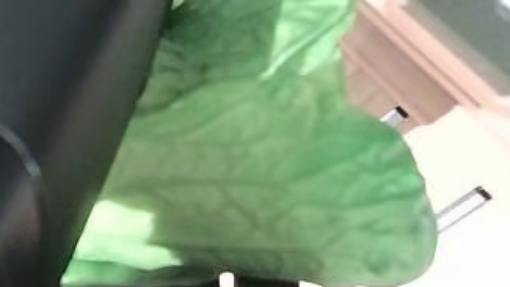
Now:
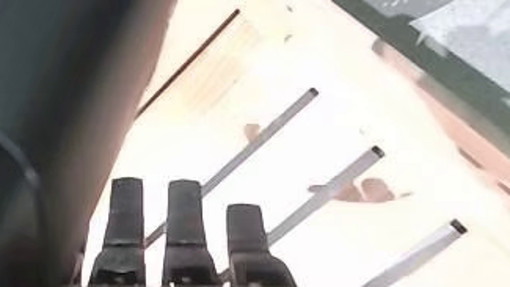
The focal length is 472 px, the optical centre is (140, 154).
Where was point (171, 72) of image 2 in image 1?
out of view
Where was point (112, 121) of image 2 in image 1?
on the gripper
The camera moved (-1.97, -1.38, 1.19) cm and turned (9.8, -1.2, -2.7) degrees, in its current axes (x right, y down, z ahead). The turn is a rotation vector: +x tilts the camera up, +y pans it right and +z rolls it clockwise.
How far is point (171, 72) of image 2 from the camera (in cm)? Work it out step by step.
Same point in image 1: out of view, so can't triangulate
Estimated depth ≈ 42.1 cm
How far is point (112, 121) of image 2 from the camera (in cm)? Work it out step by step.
Same point in image 1: it moves with the camera, so can't triangulate
Estimated depth ≈ 7.0 cm
